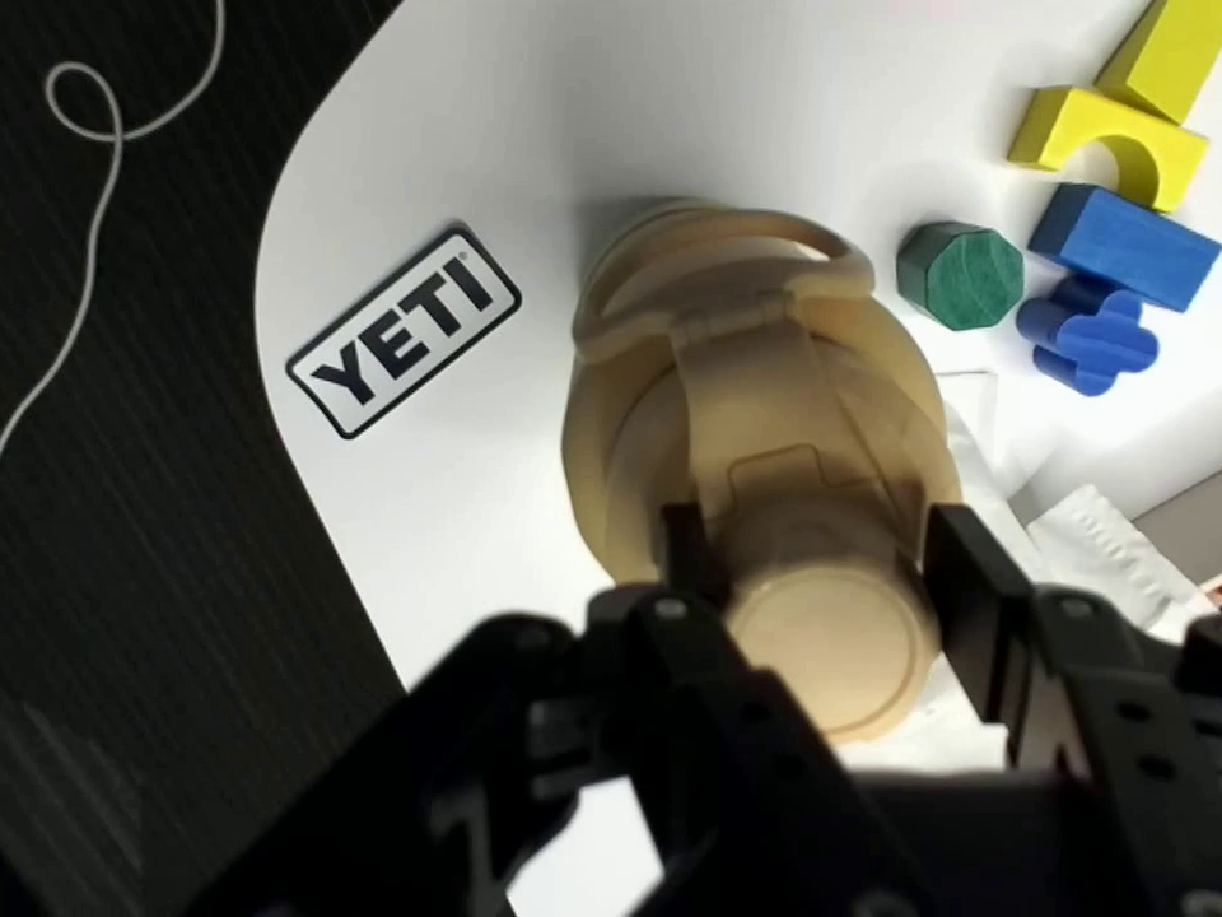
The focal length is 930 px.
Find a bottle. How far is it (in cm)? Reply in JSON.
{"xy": [618, 445], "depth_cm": 20.6}
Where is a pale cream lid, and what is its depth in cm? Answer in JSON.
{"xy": [831, 651], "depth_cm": 15.7}
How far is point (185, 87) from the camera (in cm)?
113.5
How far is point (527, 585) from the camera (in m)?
0.447
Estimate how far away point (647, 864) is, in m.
0.507
